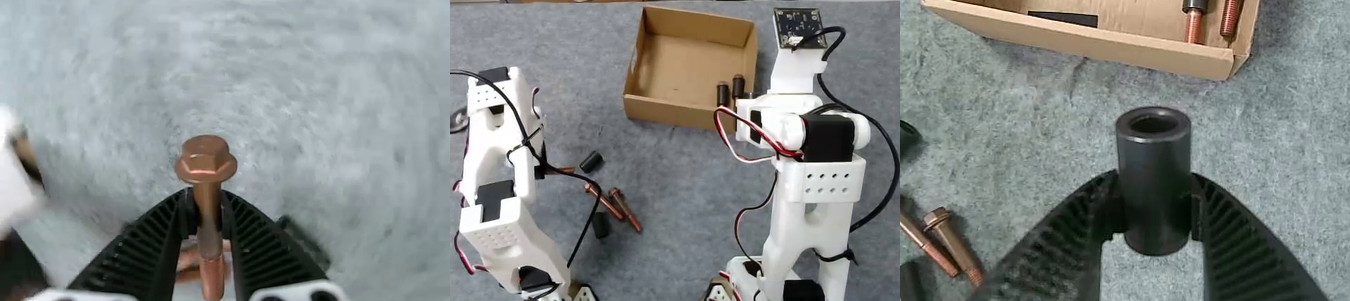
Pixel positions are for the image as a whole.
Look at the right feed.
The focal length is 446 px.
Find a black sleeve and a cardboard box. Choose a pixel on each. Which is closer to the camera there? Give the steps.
Black sleeve: pixel (1155, 146), depth ≈ 11.7 cm
Cardboard box: pixel (1072, 41), depth ≈ 27.7 cm
Compare the depths: 11.7 < 27.7
Closer: black sleeve
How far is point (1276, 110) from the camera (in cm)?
31.3
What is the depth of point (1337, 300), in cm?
30.1
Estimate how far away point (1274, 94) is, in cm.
31.4
